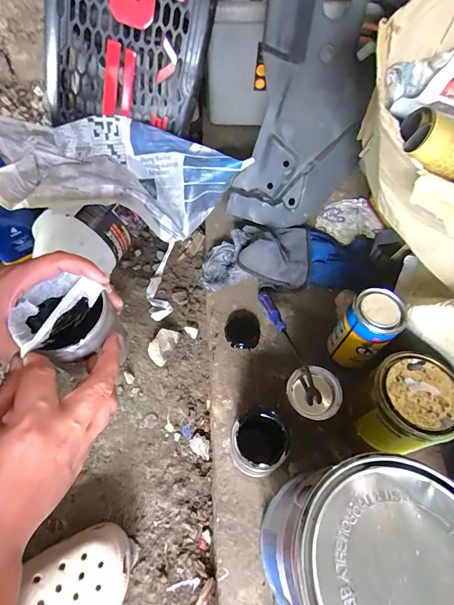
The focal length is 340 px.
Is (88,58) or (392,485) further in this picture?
(88,58)

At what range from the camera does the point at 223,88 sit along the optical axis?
0.82 m

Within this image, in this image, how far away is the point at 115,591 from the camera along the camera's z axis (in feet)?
1.36

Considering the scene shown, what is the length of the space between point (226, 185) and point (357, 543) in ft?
1.95

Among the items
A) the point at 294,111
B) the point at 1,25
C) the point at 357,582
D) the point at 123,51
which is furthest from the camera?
the point at 1,25

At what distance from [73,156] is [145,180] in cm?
14.4

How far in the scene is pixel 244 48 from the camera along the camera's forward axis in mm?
715

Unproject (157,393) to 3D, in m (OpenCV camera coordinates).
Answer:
(-0.120, 0.157, 0.588)

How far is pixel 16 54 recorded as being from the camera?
1012 mm

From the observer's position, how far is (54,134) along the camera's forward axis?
2.146 feet

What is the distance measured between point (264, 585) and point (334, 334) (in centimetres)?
33.1

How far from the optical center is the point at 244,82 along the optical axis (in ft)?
2.59

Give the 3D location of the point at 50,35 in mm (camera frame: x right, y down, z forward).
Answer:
(-326, -492, 630)

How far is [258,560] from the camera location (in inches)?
16.52

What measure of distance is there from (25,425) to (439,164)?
0.38 metres

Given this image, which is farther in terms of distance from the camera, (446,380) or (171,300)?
(171,300)

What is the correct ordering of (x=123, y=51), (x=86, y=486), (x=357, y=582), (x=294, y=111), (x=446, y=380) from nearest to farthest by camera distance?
1. (x=357, y=582)
2. (x=446, y=380)
3. (x=86, y=486)
4. (x=294, y=111)
5. (x=123, y=51)

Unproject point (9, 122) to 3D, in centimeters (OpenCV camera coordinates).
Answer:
(-39.6, -32.8, 62.0)

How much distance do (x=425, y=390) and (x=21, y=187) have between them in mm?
699

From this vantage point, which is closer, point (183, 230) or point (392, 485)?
point (392, 485)

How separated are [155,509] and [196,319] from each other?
0.32 meters

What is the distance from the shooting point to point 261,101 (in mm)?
817

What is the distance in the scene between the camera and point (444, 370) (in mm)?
411
